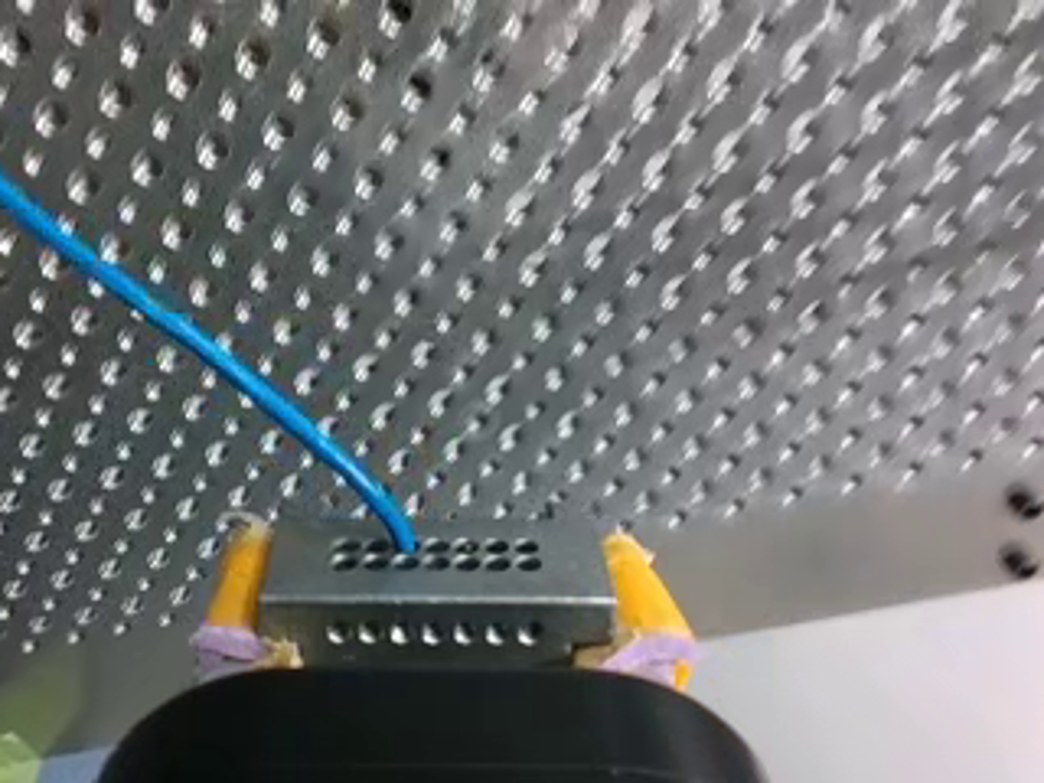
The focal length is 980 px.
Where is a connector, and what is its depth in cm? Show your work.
Position in the image: (435, 628)
Edge pixels: (262, 593), (611, 593)
Size in the image = 611 - 262 = 349 px
Real size ≈ 4.2 cm
Depth = focal length * real size / size in the image = 980 * 4.2 / 349 = 11.8 cm
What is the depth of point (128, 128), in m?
0.275
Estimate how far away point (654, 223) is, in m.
0.291
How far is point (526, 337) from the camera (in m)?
0.313
